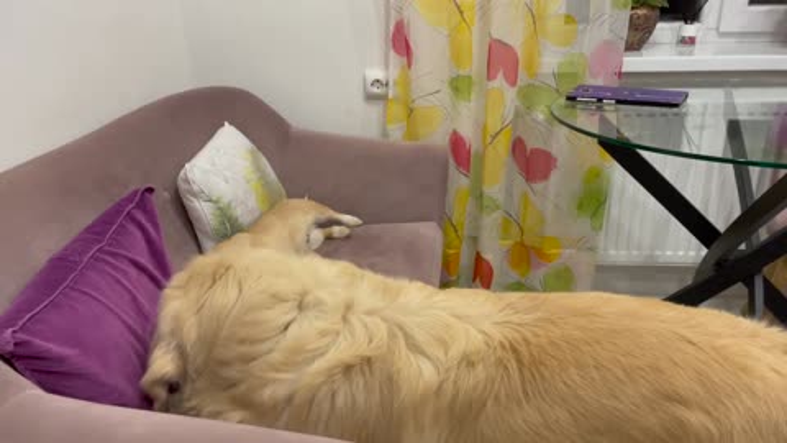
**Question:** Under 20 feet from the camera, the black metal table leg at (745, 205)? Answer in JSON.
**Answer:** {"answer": true}

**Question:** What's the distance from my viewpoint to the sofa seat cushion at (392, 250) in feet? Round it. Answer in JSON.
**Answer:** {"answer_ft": 10}

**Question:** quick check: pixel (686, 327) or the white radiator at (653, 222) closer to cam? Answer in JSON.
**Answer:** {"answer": "pixel (686, 327)"}

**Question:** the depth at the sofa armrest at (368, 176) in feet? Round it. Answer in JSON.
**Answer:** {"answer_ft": 11}

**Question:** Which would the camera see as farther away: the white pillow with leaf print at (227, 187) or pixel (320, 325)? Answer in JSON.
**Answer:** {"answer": "white pillow with leaf print at (227, 187)"}

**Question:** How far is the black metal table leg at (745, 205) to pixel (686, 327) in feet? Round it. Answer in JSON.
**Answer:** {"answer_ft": 4}

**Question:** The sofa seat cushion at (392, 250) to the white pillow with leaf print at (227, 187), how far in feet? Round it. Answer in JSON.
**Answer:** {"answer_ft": 2}

